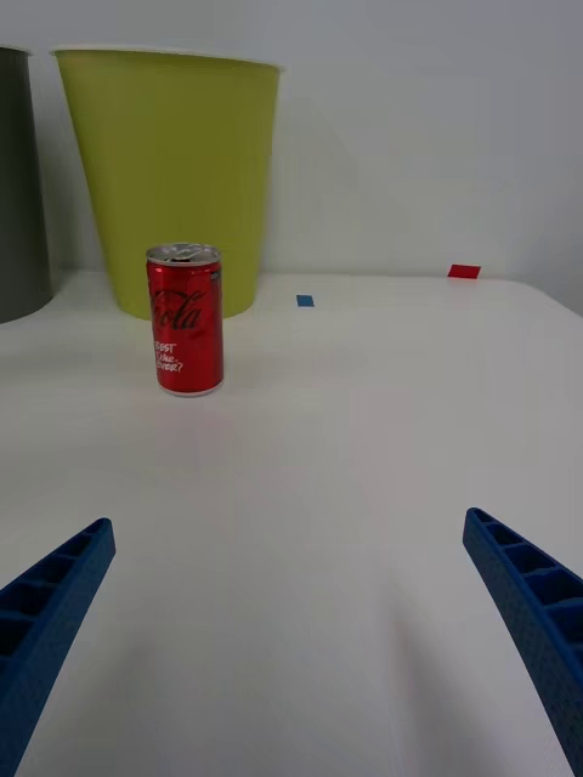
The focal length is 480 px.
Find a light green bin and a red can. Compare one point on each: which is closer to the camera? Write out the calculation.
Light green bin: pixel (170, 175), depth ~ 40.8 cm
Red can: pixel (186, 318), depth ~ 33.1 cm
Depths: 33.1 < 40.8
Closer to the camera: red can
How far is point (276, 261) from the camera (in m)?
0.643
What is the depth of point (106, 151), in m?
0.401
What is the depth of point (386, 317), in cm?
53.0
